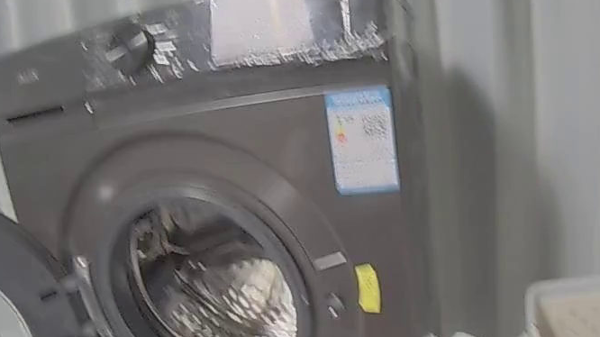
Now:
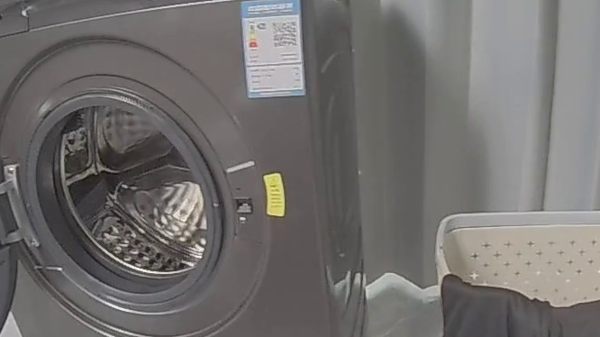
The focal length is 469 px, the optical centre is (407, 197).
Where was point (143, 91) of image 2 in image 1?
[221, 185]
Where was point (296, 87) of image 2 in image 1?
[390, 182]
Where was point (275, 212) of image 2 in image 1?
[369, 306]
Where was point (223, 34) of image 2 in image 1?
[306, 128]
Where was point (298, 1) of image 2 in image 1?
[387, 92]
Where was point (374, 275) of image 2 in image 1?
out of view
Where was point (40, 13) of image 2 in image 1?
[107, 108]
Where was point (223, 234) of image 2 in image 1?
[314, 329]
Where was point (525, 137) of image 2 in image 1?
[597, 190]
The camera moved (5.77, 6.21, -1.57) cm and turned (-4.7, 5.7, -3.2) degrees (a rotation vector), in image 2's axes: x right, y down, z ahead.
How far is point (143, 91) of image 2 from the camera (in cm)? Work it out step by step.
Match in image 1: (221, 185)
Lens distortion: too large to triangulate
Depth by eye ≈ 53.8 cm
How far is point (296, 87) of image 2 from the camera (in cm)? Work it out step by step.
Match in image 1: (390, 182)
Lens distortion: small
Without the rotation = (390, 182) rotated by (4.7, -5.7, 3.2) degrees = (345, 141)
Parallax in y = 141 - 87 = 54 px
Pixels from centre = 141 - 197 = -56 px
Depth = (focal length × move down - pixels from centre × move ahead) / parallax = (469 × 6.21 - (-56) × (-1.57)) / 54 = (2912.49 - 87.92) / 54 = 2824.57 / 54 = 52.3 cm
